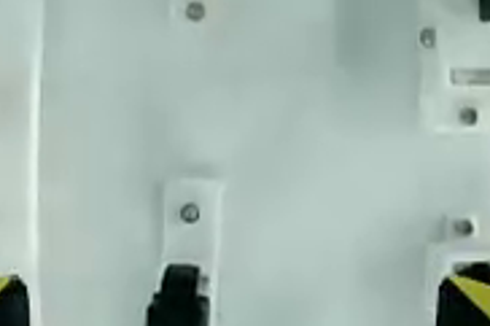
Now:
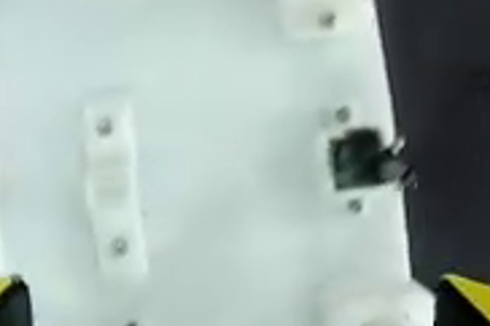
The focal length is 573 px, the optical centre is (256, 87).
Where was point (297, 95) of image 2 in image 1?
[418, 197]
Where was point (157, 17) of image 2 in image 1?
[268, 83]
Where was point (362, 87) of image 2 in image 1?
[487, 197]
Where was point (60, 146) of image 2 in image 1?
[130, 222]
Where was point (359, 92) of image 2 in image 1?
[484, 203]
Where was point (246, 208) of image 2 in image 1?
[340, 318]
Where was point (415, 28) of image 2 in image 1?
out of view
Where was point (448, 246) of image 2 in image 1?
out of view
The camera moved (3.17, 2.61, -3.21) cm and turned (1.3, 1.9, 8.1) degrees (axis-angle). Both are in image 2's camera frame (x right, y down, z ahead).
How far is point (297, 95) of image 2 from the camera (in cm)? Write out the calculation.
Same point in image 1: (418, 197)
Lens distortion: too large to triangulate
Depth by eye: about 18.8 cm
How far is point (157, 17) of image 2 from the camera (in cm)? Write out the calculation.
Same point in image 1: (268, 83)
Lens distortion: small
Corrected for the turn = (268, 83) rotated by (-1.3, -1.9, -8.1) degrees = (249, 96)
Shift in x = 249 - 157 = 92 px
Pixels from centre = 249 - 256 = -7 px
Depth = (focal length * move right - pixels from centre * move ahead) / shift = (573 * 3.17 - (-7) * (-3.21)) / 92 = (1816.41 - 22.47) / 92 = 1793.94 / 92 = 19.5 cm
